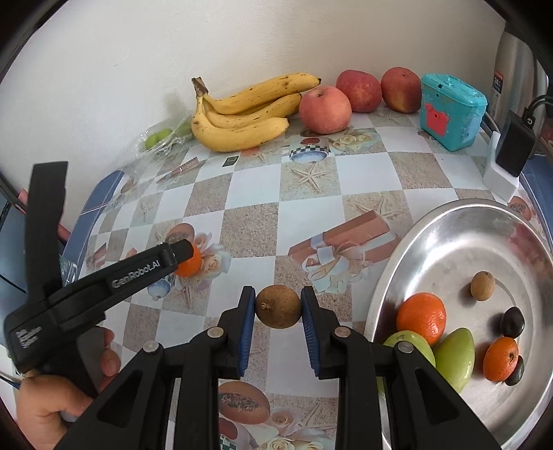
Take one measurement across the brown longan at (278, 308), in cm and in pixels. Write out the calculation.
Physical size ≈ 2.5 cm
Opposite edges: (278, 284), (278, 329)
Size in pixels = 329 - 284 = 45 px
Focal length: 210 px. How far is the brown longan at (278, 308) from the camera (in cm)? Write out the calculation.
Depth = focal length × physical size / size in pixels = 210 × 2.5 / 45 = 11.7 cm
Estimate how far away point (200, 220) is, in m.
0.251
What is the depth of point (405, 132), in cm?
22.6
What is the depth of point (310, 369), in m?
0.139
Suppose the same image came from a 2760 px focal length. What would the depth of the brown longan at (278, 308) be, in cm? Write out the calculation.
Depth = focal length × physical size / size in pixels = 2760 × 2.5 / 45 = 153.3 cm
